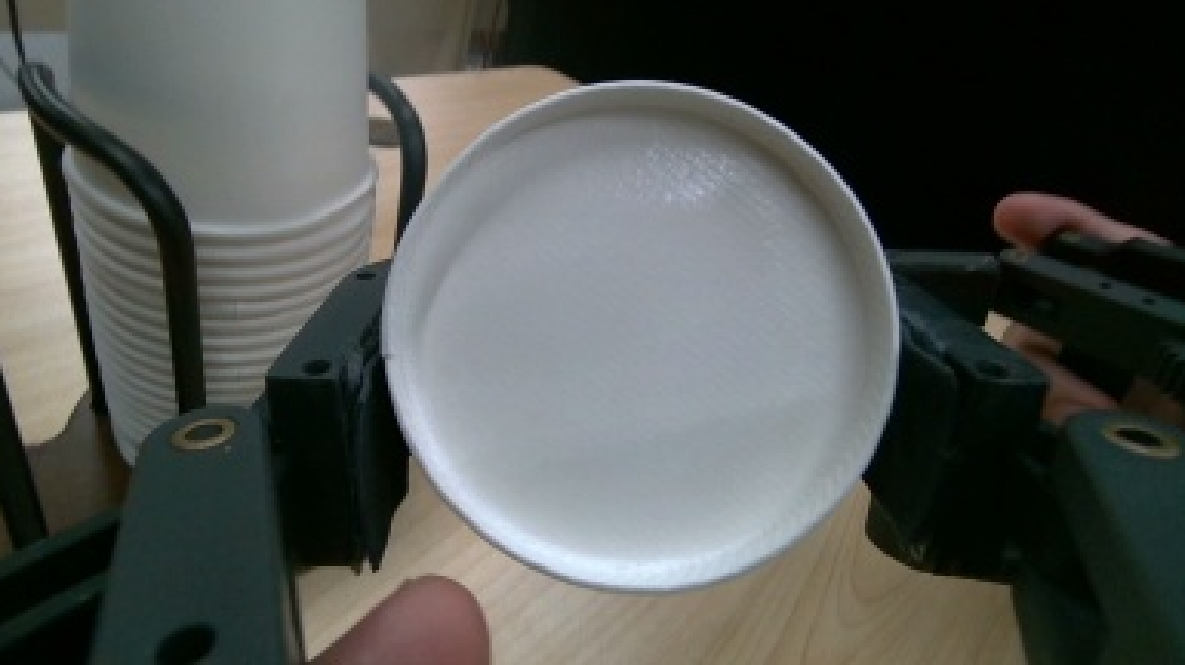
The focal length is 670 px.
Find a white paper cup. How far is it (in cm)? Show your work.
Pixel: (638, 330)
Opposite edges: (452, 171), (836, 507)
Size in pixels = sqrt((836 - 452)^2 + (507 - 171)^2) = 510 px
Actual size: about 5.8 cm
Distance from the camera = focal length * actual size / size in pixels = 670 * 5.8 / 510 = 7.6 cm
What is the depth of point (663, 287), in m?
0.083
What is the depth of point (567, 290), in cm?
8.3
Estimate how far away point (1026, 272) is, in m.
0.188
